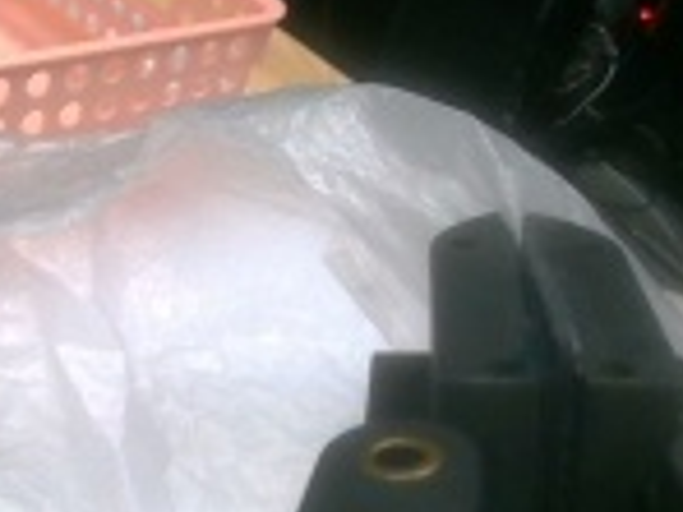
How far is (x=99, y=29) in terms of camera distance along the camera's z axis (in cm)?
48.7

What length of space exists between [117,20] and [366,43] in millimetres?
1166

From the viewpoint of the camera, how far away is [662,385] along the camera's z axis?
76mm

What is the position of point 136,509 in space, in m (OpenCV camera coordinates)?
(-0.057, 0.072, 0.291)

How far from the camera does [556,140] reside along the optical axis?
1924mm

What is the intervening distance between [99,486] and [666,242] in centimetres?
173.1

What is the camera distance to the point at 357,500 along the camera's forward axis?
0.222 feet

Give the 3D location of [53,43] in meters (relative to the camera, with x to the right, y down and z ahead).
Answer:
(-0.139, -0.103, 0.506)

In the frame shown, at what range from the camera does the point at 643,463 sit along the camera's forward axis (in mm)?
76

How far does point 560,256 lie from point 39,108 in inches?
11.13

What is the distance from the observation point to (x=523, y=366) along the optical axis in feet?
0.27

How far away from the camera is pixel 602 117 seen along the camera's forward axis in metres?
1.98

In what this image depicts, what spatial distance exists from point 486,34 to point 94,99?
1.34 m

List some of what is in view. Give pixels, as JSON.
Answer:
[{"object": "film", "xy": [34, 292]}]

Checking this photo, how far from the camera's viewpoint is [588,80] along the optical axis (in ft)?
6.21
